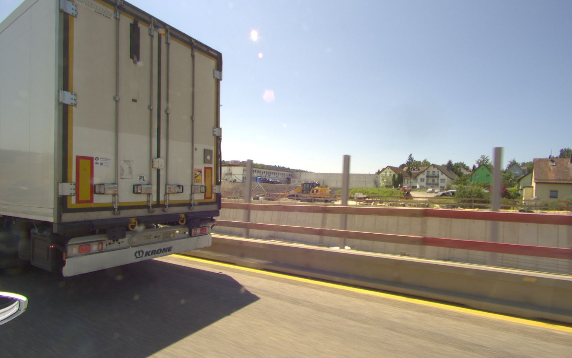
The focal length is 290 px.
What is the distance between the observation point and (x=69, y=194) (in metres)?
3.24

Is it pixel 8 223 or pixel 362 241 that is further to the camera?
pixel 362 241

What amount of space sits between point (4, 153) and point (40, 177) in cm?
149

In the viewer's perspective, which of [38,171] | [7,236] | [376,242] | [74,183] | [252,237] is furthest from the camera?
[252,237]

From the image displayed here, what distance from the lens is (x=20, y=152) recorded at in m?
4.02

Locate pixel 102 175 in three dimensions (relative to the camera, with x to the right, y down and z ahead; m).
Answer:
(-2.11, -0.10, 3.36)

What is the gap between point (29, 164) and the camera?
3.84 meters

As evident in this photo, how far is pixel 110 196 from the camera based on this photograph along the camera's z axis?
3.46 m

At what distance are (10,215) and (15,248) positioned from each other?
850mm

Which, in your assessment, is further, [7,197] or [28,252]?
[28,252]

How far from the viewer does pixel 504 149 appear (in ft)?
29.5

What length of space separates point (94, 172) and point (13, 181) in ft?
6.26

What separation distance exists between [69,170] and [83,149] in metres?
0.28

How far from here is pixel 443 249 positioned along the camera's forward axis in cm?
2813

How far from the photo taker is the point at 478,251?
2670 centimetres

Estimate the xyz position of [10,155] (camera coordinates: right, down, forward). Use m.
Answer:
(-4.01, -0.41, 4.25)

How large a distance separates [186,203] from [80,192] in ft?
4.79

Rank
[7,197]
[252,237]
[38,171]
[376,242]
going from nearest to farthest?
[38,171]
[7,197]
[376,242]
[252,237]

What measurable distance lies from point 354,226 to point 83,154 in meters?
31.9

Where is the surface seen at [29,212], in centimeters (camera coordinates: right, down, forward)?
(-341, 36, 389)

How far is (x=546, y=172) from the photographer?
169 feet

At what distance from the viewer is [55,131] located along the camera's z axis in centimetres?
341

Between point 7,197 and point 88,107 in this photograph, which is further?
point 7,197
